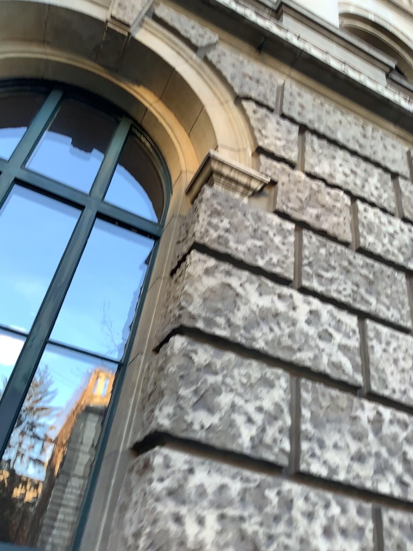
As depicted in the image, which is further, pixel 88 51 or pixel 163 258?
pixel 88 51

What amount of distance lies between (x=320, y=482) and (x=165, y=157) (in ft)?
8.14

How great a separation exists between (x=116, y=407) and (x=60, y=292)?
0.71 meters

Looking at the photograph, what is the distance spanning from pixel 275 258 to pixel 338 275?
1.49 ft

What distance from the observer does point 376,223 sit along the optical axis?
10.6ft

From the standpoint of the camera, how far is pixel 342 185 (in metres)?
3.32

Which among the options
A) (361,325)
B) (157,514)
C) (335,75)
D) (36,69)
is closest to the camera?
(157,514)

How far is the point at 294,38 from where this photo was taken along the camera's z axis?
3854 millimetres

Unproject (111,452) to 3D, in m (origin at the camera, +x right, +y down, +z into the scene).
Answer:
(-0.46, 0.88, 2.22)

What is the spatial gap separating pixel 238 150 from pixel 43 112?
1368 mm

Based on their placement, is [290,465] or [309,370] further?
[309,370]

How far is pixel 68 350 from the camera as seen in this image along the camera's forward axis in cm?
249

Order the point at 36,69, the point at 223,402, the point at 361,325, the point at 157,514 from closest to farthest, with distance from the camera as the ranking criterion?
the point at 157,514 < the point at 223,402 < the point at 361,325 < the point at 36,69

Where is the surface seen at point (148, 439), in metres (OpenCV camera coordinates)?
(-0.24, 0.72, 1.95)

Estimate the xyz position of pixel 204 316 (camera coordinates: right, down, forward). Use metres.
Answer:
(-0.01, 0.23, 2.23)

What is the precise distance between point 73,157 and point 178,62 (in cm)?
164

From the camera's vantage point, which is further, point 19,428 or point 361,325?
point 361,325

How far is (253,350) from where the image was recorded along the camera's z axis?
225cm

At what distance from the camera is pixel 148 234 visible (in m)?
3.23

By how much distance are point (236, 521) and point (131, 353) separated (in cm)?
110

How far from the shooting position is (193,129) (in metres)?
3.38

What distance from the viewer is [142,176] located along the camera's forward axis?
4.46 metres

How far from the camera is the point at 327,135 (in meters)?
3.58
